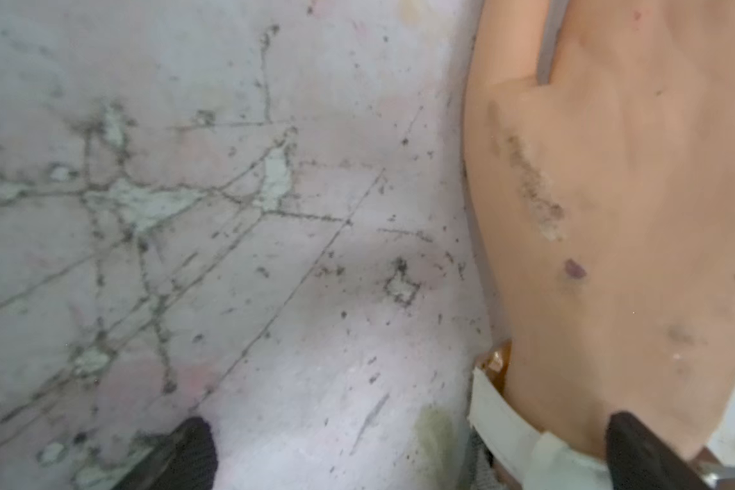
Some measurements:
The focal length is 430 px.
<question>For alignment with the strap @ x=564, y=478, would you move the gripper left or right?</question>
<answer>right</answer>
<question>In this wrist-cam shot, should you move up or down to point straight at the strap @ x=564, y=478?</question>
<answer>down</answer>
<question>Work out how far the strap @ x=564, y=478 is from the camera's viewpoint.</question>
<answer>4.0 inches</answer>
